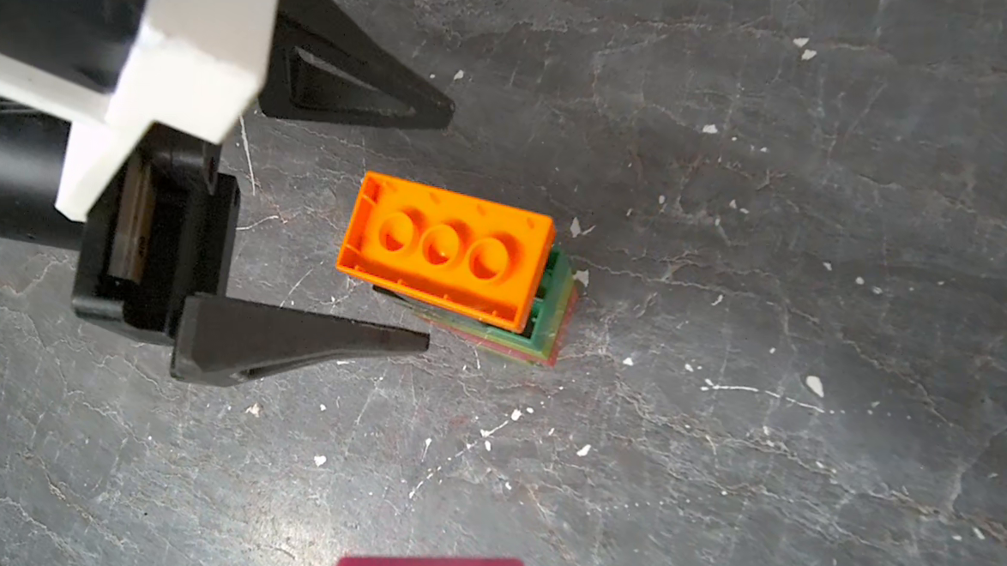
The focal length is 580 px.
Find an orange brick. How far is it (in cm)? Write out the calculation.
Location: (459, 250)
Edges: (353, 215), (540, 277)
Size in pixels = sqrt((540 - 353)^2 + (277 - 215)^2) = 197 px
Actual size: about 6.4 cm
Distance = focal length * actual size / size in pixels = 580 * 6.4 / 197 = 18.8 cm
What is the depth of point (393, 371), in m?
0.317
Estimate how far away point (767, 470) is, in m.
0.254
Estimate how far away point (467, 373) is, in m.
0.304
